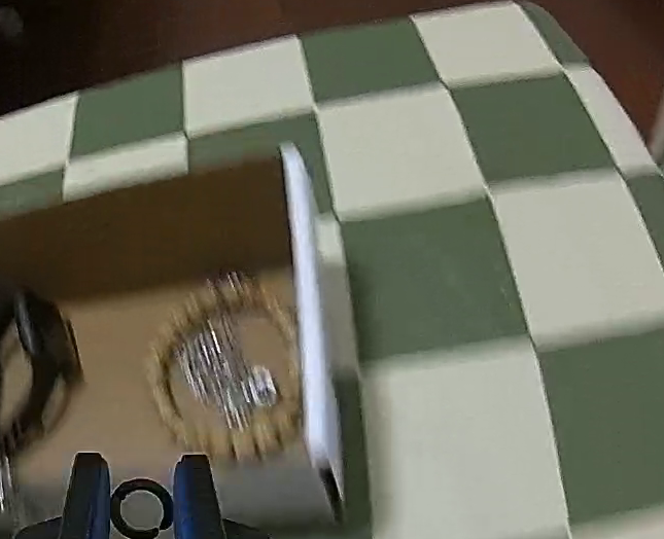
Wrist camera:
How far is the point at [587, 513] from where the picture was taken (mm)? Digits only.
219
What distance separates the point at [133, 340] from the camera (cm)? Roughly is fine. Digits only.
28
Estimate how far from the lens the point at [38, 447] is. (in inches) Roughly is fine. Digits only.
10
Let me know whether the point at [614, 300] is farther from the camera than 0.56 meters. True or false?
false
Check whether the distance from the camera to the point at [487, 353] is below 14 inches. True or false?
true
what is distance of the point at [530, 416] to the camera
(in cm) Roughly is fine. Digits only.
24
